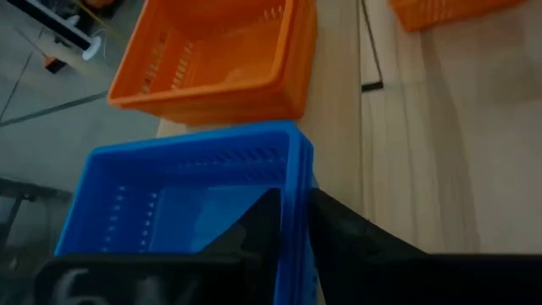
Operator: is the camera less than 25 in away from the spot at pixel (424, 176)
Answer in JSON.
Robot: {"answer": true}
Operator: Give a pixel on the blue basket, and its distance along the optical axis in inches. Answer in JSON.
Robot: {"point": [190, 191], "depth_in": 7}
